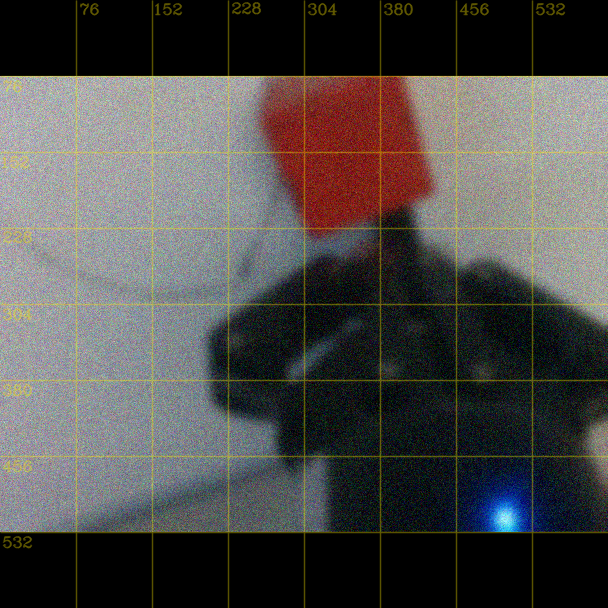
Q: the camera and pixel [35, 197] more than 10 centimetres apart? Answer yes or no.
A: Yes.
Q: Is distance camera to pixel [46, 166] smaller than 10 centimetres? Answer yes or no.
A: No.
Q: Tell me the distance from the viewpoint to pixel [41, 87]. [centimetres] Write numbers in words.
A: Twenty-six centimetres.
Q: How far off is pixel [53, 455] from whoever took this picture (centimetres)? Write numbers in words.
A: Thirty-six centimetres.
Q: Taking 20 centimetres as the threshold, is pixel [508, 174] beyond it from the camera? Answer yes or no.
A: Yes.
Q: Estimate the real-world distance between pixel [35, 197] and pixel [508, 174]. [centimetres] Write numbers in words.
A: Twenty centimetres.
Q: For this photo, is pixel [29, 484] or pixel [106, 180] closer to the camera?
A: Pixel [106, 180].
